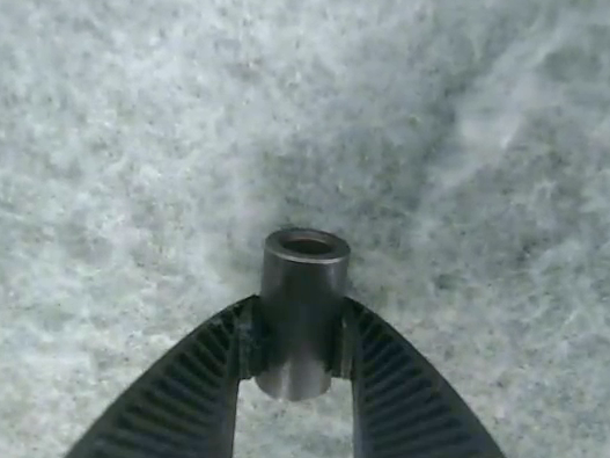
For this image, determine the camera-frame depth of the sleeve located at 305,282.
10.8 centimeters.
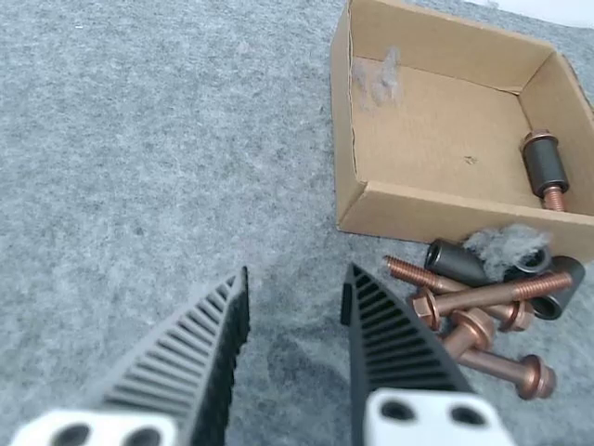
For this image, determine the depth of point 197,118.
24.1 centimeters.
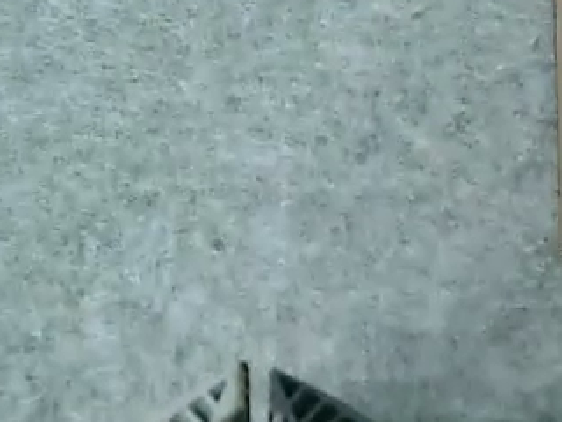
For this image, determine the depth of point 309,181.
22.9 centimeters.
